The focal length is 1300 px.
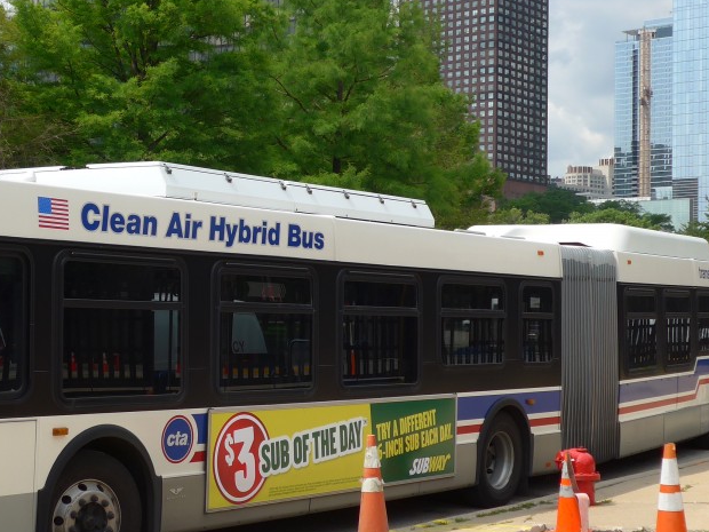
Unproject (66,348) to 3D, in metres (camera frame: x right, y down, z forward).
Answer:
(-2.01, 0.57, 8.94)

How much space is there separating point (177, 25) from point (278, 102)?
360 centimetres

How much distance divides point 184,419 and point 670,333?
10.0m

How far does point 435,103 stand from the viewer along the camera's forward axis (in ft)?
99.2

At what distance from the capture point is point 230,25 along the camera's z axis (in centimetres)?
2530

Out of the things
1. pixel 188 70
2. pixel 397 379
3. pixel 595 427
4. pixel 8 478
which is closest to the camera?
pixel 8 478

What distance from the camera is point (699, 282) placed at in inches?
759

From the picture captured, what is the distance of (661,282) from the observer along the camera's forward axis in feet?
59.0

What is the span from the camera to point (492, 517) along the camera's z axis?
13.1 m

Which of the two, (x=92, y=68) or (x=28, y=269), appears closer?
(x=28, y=269)

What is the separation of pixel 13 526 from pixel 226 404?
2364 mm

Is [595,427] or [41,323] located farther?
[595,427]

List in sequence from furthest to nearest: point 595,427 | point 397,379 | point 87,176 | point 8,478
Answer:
point 595,427
point 397,379
point 87,176
point 8,478

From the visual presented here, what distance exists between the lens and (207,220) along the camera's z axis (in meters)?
10.3

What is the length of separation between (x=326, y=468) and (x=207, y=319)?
205 cm

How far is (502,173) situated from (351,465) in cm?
3079

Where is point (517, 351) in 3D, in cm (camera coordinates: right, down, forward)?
(178, 95, 1447)

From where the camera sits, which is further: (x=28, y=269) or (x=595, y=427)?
(x=595, y=427)

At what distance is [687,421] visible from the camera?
19.0m

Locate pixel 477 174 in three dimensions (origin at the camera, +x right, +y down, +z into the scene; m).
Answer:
(3.34, -2.50, 35.96)

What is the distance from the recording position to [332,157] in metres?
29.2

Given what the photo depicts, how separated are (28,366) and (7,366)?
0.17 m

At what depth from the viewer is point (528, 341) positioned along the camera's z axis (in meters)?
14.7
